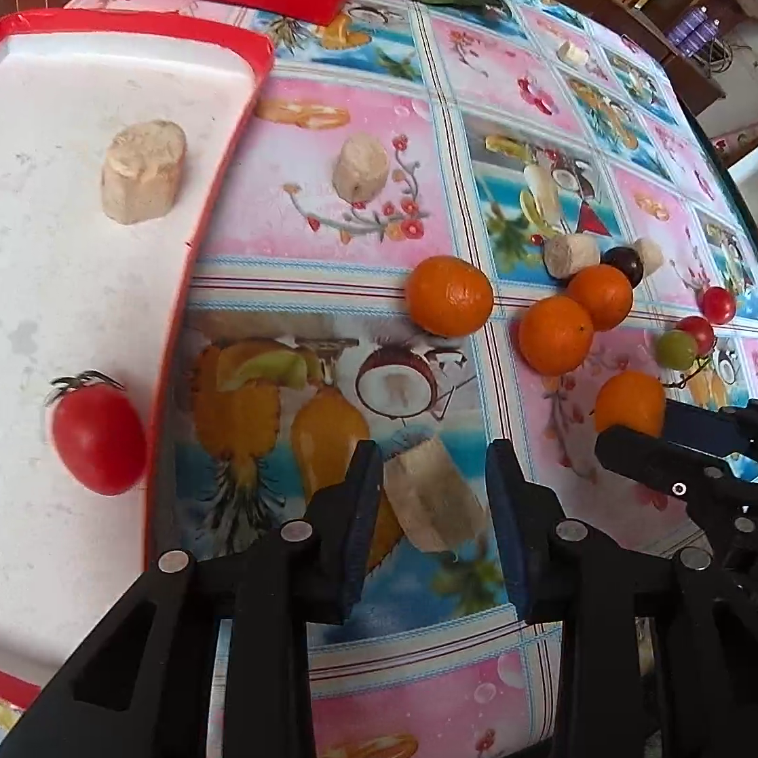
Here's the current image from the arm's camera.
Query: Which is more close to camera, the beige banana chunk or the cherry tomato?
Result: Pretty sure it's the cherry tomato.
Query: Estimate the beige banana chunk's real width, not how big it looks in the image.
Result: About 3.0 cm, judging by the image.
